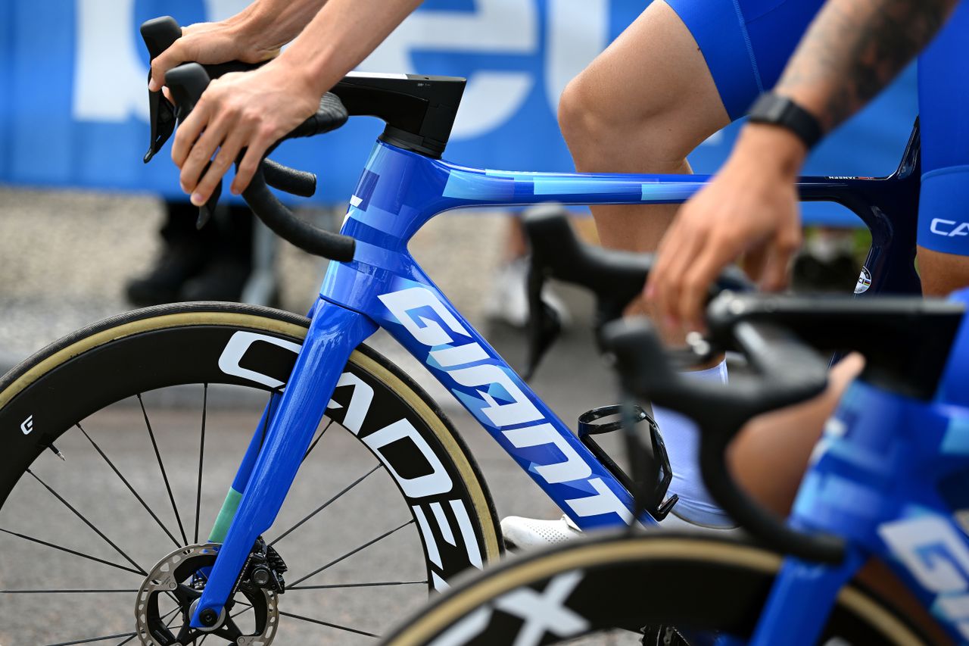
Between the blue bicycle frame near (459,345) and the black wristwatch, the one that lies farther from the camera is the blue bicycle frame.
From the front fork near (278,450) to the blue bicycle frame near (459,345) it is 0.8 ft.
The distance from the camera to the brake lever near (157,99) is 6.4 ft.
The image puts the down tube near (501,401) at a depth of 6.5 ft.
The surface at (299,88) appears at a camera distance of 5.8 ft.
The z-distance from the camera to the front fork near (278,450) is 6.2 ft.
